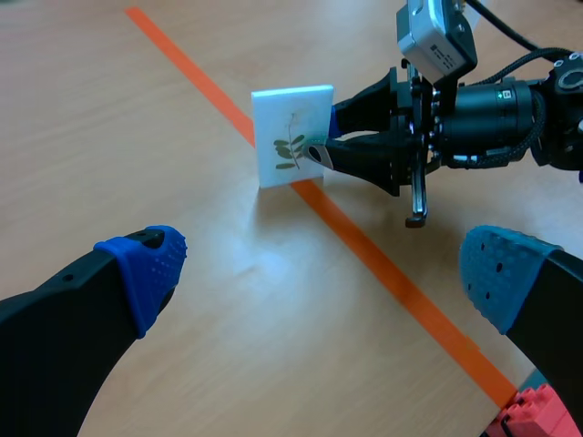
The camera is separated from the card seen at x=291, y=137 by 27.9 centimetres.
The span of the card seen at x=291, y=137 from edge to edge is 5.7 centimetres.
